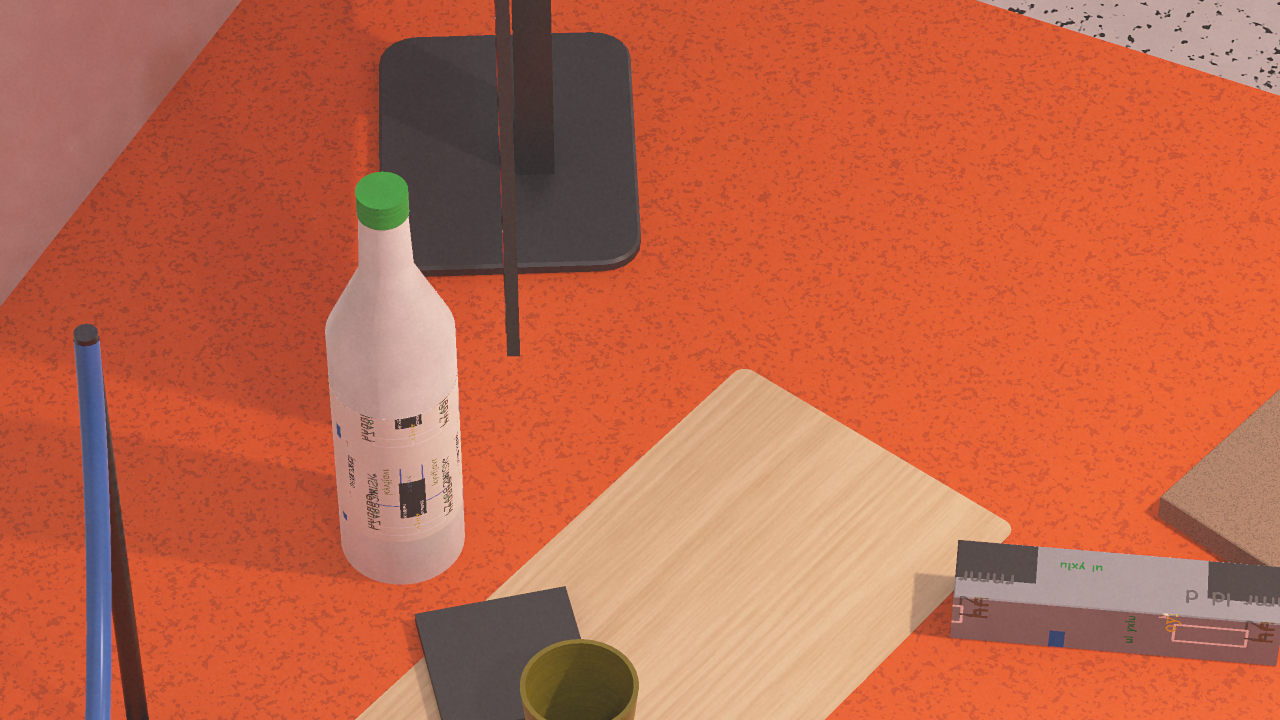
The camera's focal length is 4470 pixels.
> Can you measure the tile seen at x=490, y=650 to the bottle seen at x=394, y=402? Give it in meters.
The straight-line distance between the tile seen at x=490, y=650 and the bottle seen at x=394, y=402 is 0.18m.
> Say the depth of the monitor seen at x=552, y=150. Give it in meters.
Relative to the camera, the monitor seen at x=552, y=150 sits at a depth of 2.93m.
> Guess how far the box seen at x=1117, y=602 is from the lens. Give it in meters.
In camera coordinates, the box seen at x=1117, y=602 has a depth of 2.66m.
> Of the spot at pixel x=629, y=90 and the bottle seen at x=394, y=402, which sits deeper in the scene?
Between the spot at pixel x=629, y=90 and the bottle seen at x=394, y=402, the more distant from the lens is the spot at pixel x=629, y=90.
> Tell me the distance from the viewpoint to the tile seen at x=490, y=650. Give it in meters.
The camera sees the tile seen at x=490, y=650 at a depth of 2.67m.
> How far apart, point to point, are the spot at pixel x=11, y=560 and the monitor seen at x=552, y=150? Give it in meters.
The monitor seen at x=552, y=150 lies at a distance from the spot at pixel x=11, y=560 of about 0.46m.
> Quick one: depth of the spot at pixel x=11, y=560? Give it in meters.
The range from the camera to the spot at pixel x=11, y=560 is 2.73m.
